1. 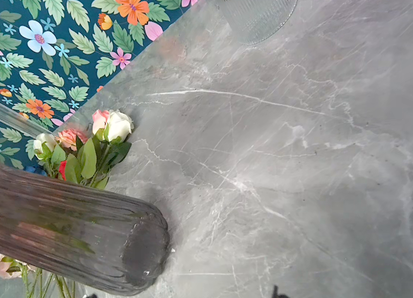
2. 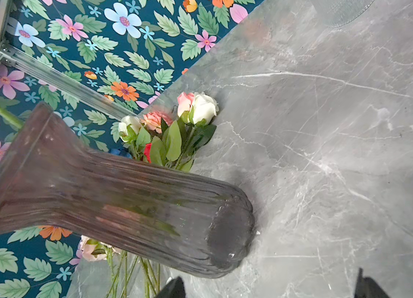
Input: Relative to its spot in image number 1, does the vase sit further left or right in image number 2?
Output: Right.
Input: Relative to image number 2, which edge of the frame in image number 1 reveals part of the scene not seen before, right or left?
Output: Right.
